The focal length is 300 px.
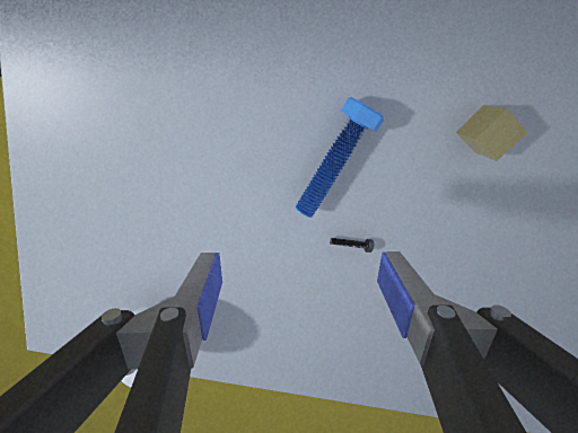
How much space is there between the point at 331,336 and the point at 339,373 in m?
0.058

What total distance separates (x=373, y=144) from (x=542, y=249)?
0.615 ft

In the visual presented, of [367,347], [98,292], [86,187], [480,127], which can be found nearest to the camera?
[480,127]

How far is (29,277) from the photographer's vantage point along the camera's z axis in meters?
0.256

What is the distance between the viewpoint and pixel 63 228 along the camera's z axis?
0.775ft

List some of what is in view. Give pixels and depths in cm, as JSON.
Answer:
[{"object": "block", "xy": [491, 132], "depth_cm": 19.1}, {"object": "bolt", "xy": [339, 153], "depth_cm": 20.1}]

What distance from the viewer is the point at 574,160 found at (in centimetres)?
22.6

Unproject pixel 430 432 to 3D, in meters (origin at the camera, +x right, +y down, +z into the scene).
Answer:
(0.738, 1.125, 1.546)

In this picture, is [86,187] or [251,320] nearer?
[86,187]

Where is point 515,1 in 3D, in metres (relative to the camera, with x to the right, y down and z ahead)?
(0.137, -0.131, 0.180)

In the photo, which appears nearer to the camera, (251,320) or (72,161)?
(72,161)

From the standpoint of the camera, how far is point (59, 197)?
0.738 feet

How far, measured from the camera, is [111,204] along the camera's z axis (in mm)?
229

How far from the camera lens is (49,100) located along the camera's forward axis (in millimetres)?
195

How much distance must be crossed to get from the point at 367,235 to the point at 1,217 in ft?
3.887

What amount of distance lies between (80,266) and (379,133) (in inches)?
10.46

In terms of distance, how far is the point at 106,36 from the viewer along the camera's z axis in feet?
0.593

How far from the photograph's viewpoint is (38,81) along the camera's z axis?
7.49 inches
